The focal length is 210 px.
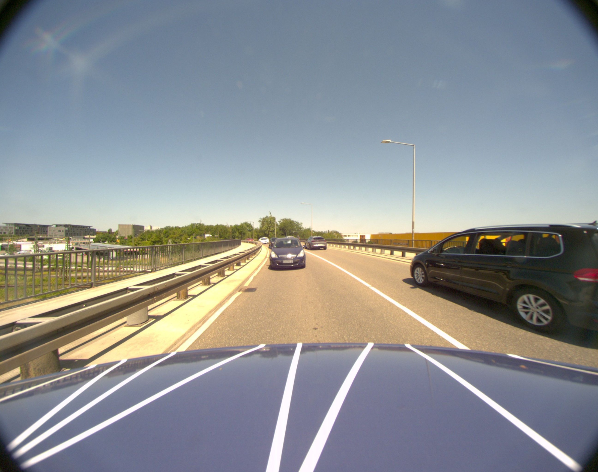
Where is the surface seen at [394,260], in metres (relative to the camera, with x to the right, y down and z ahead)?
(5.69, 1.30, 12.62)

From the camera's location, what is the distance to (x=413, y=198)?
16.3m

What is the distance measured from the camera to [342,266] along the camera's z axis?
36.4 feet

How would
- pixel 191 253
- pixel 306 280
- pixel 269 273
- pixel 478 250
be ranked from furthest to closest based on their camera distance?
1. pixel 191 253
2. pixel 269 273
3. pixel 306 280
4. pixel 478 250

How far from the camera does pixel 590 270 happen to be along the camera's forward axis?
254 cm

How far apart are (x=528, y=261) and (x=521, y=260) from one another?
0.31ft

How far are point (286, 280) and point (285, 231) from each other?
67.6m

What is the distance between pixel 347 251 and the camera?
19957 millimetres

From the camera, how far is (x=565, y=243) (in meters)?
2.93

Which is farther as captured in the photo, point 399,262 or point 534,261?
point 399,262

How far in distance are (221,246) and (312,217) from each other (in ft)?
101

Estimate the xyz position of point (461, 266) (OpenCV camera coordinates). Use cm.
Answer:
(336, 58, 438)

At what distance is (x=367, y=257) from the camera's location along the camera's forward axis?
15.2 m

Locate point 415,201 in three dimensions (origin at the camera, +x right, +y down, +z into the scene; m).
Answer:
(8.92, -2.87, 16.31)

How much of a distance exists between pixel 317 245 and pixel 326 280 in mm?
13335

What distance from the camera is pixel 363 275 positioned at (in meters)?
8.69

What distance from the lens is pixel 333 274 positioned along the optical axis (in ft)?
29.2

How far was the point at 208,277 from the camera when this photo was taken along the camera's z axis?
5.66m

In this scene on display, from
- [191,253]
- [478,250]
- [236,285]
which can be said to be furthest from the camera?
[191,253]

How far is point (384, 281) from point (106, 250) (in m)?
104

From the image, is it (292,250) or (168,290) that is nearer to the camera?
(168,290)

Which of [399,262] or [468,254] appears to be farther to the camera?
[399,262]

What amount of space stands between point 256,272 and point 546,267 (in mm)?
8749
